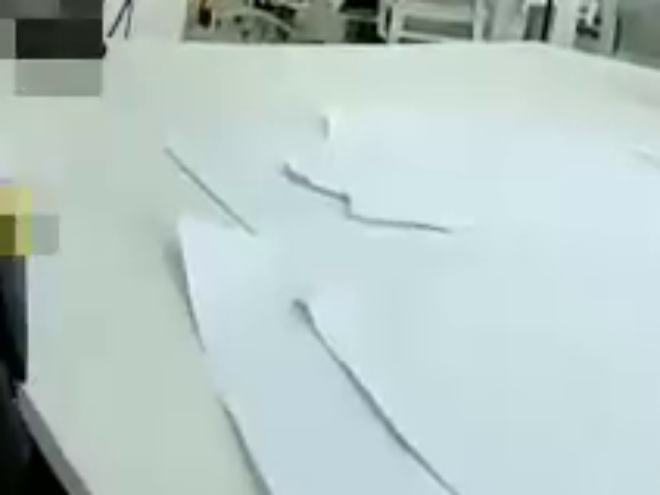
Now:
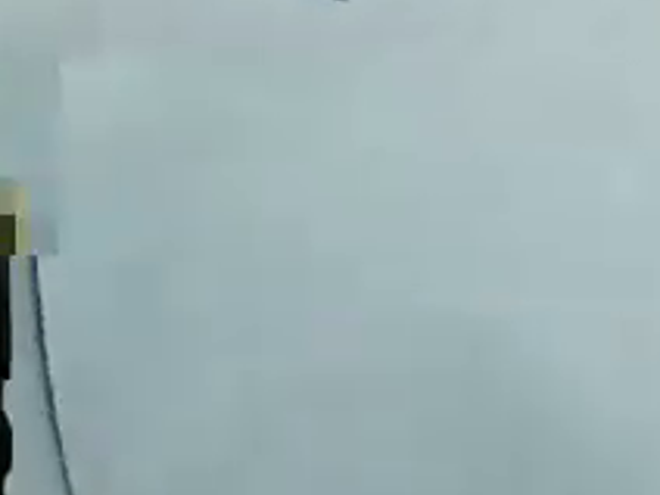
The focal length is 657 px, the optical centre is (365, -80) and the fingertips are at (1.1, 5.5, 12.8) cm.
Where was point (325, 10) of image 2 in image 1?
[450, 245]
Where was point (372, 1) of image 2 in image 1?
[477, 231]
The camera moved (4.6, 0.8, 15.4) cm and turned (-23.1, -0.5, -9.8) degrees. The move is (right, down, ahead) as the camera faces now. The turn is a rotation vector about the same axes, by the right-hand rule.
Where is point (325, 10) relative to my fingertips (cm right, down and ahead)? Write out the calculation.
Same point in image 1: (450, 245)
Lens distortion: large, but it mostly cancels out here
Without the rotation = (450, 245) rotated by (23.1, 0.5, 9.8) degrees = (417, -33)
Shift in x = 417 - 325 = 92 px
Pixels from centre = 417 - 365 = 52 px
Depth = (focal length * move right - pixels from centre * move ahead) / shift = (657 * 4.6 - 52 * 15.4) / 92 = (3022.2 - 800.8) / 92 = 2221.4 / 92 = 24.1 cm
Right of the camera = (x - centre x) * depth / focal length = (325 - 365) * 24.1 / 657 = -1.5 cm
Down from the camera = (y - centre y) * depth / focal length = (10 - (-80)) * 24.1 / 657 = 3.3 cm
Offset = (right, down, depth) - fingertips = (-1.5, 3.3, 24.1) - (1.1, 5.5, 12.8) = (-2.6, -2.2, 11.3) cm
Between the fingers? no
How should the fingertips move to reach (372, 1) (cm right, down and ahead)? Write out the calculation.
Same point in image 1: (477, 231)
Lens distortion: too large to triangulate
Depth by eye ~ 25.6 cm
Right of the camera = (x - centre x) * depth / focal length = (372 - 365) * 25.6 / 657 = 0.3 cm
Down from the camera = (y - centre y) * depth / focal length = (1 - (-80)) * 25.6 / 657 = 3.2 cm
Offset = (right, down, depth) - fingertips = (0.3, 3.2, 25.6) - (1.1, 5.5, 12.8) = (-0.8, -2.3, 12.8) cm
Between the fingers? no
